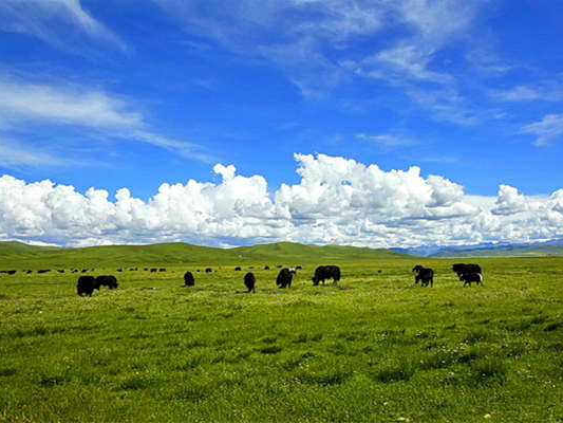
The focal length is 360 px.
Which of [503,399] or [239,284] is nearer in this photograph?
[503,399]

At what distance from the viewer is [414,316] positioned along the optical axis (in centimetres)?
1913

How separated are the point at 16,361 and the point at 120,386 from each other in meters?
5.81

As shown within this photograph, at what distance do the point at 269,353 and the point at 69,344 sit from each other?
30.5 feet

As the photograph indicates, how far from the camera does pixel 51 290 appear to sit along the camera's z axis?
146ft

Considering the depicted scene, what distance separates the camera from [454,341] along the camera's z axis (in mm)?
13549

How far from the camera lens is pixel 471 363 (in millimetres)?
10767

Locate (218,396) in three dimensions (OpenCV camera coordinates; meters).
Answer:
(-1.71, 4.99, 9.72)

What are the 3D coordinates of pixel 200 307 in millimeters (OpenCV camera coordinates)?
(-5784, 6837, 25637)

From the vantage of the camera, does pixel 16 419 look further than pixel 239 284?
No

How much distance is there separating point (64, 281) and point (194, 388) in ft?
203

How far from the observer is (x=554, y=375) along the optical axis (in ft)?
31.7

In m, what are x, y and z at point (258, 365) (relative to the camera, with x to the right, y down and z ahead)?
(-0.78, 5.17, 12.08)

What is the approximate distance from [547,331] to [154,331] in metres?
17.2

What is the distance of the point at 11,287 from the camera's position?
51084 mm

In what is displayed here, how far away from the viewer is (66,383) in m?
11.0

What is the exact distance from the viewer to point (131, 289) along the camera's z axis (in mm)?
43928

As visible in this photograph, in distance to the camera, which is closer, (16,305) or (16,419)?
(16,419)

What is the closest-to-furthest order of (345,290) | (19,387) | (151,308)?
(19,387)
(151,308)
(345,290)

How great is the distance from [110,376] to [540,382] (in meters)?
12.3

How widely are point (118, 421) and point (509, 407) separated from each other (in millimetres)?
8930

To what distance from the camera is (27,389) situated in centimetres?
1053

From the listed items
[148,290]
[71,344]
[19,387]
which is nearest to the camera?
[19,387]
